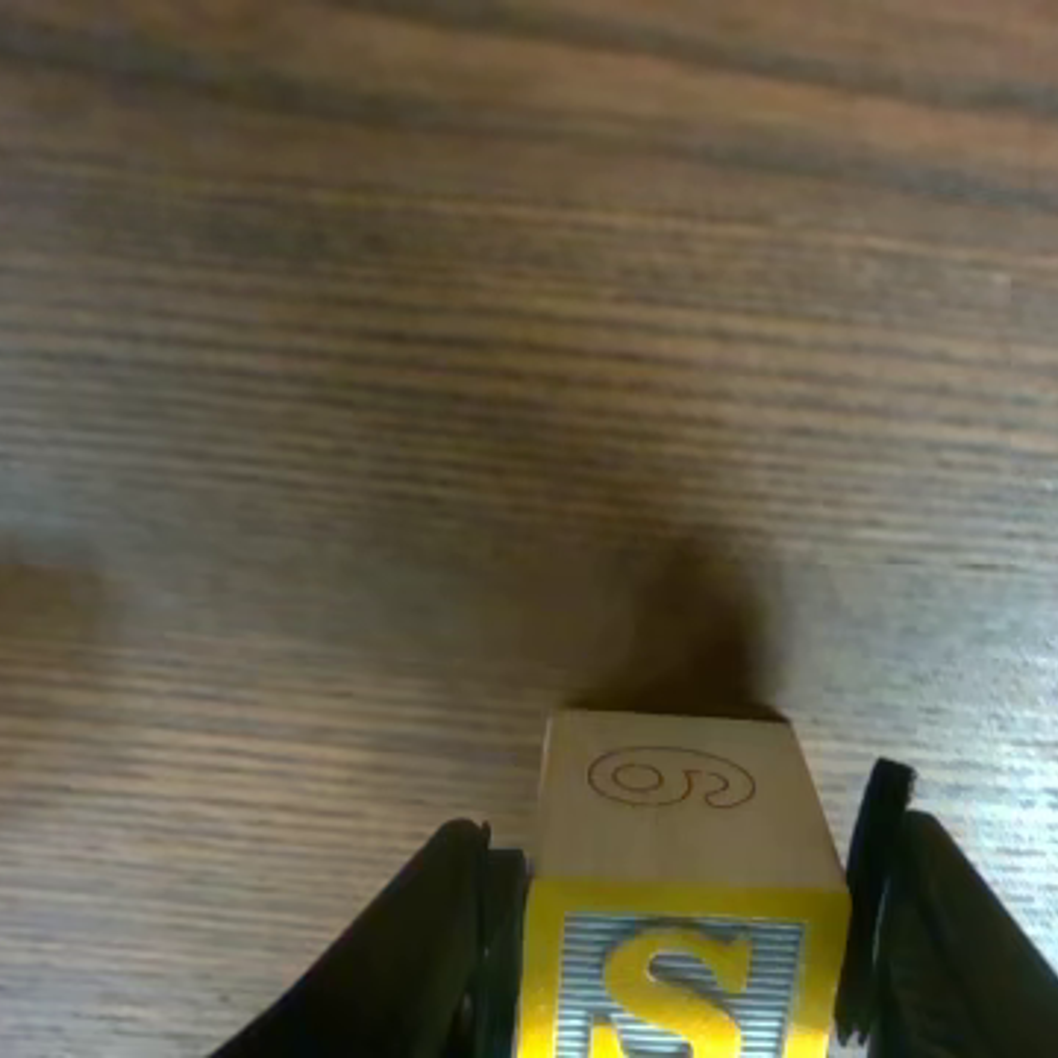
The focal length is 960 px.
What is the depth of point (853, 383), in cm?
10.3
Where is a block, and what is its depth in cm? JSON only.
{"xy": [689, 897], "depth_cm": 8.2}
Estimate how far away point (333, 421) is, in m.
0.104
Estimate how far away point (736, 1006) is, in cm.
8.4
